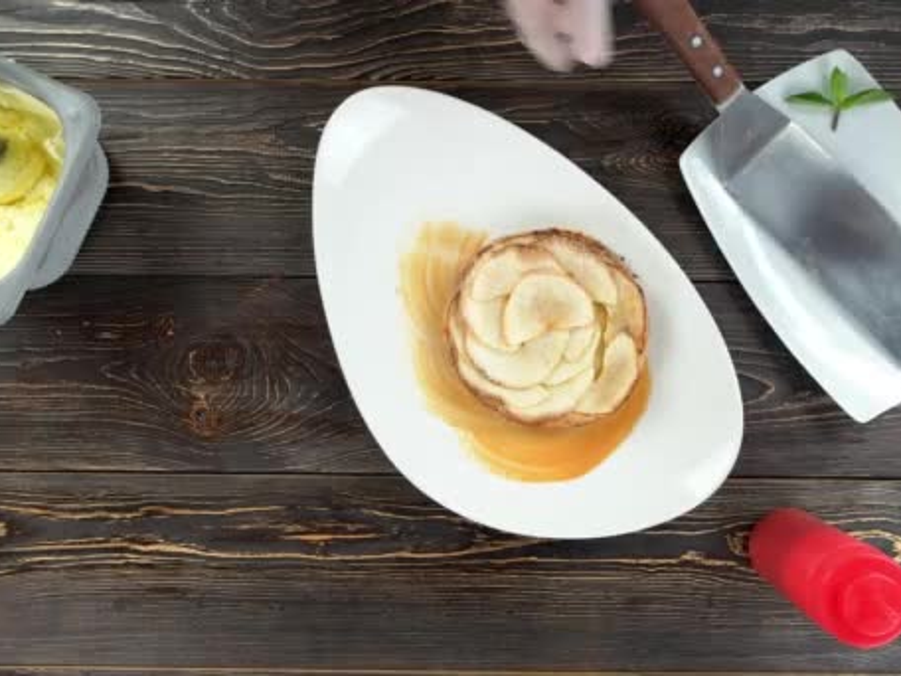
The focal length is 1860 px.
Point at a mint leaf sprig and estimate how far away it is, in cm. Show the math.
Location: (840, 97)
Endpoints: (787, 99), (892, 95)
Size in the image = sqrt((892 - 787)^2 + (99 - 95)^2) = 105 px
Real size ≈ 6.3 cm
Distance = focal length * real size / size in the image = 1860 * 6.3 / 105 = 111.6 cm
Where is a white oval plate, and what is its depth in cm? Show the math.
Location: (502, 198)
Endpoints: (332, 115), (684, 510)
Size in the image = sqrt((684 - 332)^2 + (510 - 115)^2) = 529 px
Real size ≈ 31.6 cm
Distance = focal length * real size / size in the image = 1860 * 31.6 / 529 = 111.1 cm
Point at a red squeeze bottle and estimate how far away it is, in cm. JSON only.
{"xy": [834, 578], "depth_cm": 106.9}
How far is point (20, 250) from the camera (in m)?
1.03
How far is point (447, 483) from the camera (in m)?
1.10
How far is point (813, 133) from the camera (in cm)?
113.2
